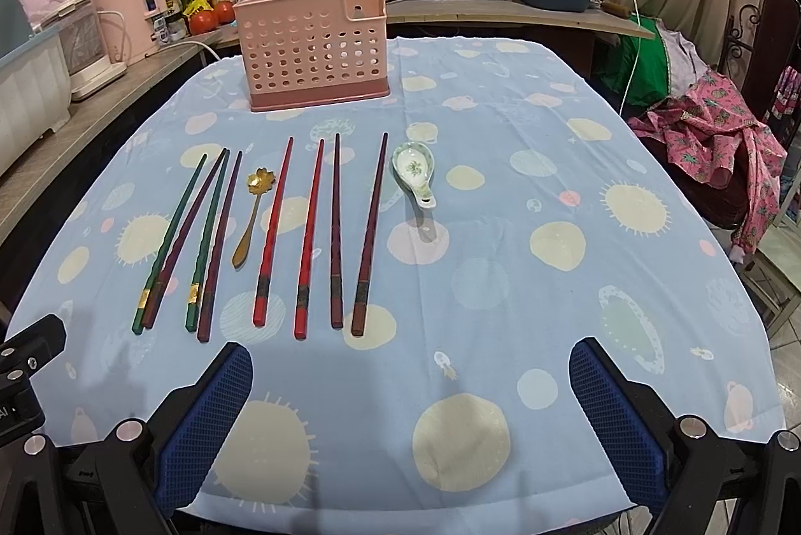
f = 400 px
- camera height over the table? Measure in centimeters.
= 20.9
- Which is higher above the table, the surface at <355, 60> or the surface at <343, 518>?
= surface at <355, 60>
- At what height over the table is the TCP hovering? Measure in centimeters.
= 9.3
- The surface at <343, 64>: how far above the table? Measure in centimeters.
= 4.4
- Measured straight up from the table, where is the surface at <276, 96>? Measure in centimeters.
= 1.5
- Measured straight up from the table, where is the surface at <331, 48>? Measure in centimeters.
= 6.9
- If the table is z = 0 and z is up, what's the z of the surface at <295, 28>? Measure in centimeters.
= 10.1
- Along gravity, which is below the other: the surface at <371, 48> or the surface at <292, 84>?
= surface at <292, 84>
